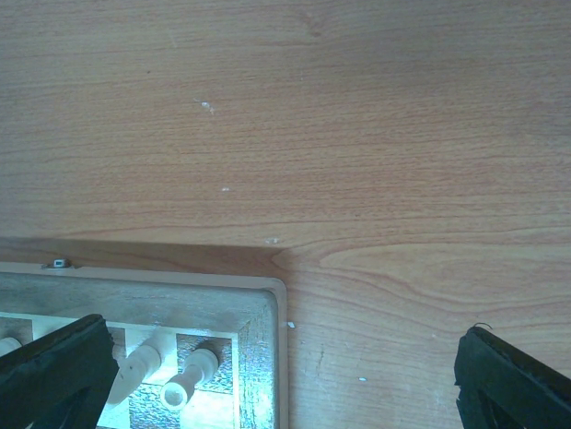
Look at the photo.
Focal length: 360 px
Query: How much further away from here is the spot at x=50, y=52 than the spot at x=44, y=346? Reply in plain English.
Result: Close to 13.7 centimeters.
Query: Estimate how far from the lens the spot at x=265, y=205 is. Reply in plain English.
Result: 19.6 centimeters or so.
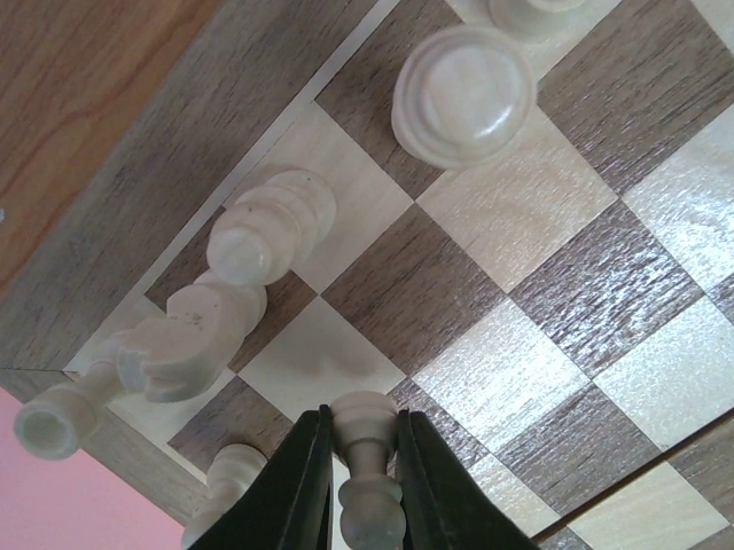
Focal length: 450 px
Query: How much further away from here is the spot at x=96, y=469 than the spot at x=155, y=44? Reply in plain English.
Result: Close to 3.9 centimeters.
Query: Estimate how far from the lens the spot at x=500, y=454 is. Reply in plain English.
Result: 11.3 centimeters or so.
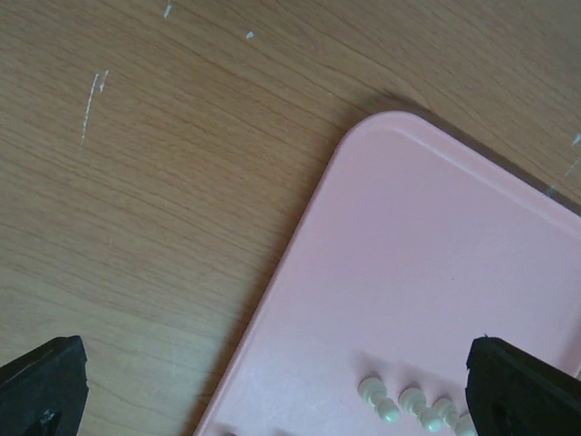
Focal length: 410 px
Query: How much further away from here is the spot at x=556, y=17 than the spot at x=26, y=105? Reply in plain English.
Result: Close to 6.1 centimeters.
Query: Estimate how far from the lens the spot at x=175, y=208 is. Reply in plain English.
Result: 20.8 centimeters or so.
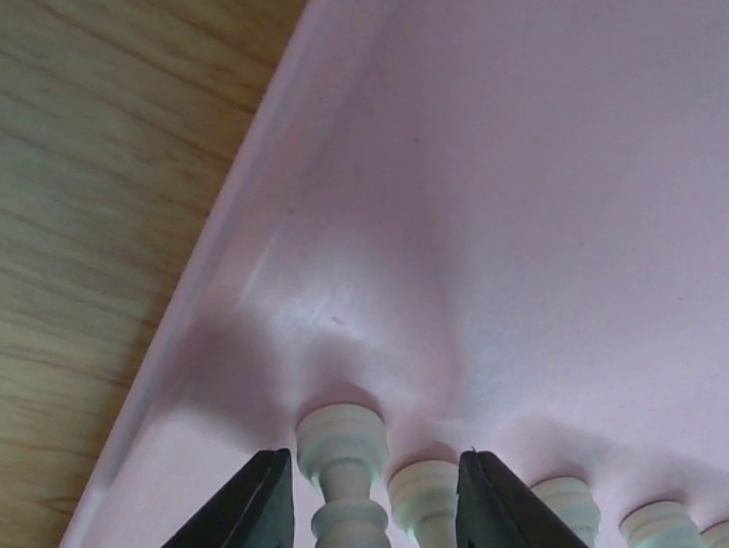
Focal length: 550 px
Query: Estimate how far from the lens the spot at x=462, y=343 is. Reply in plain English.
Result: 9.2 centimeters or so.
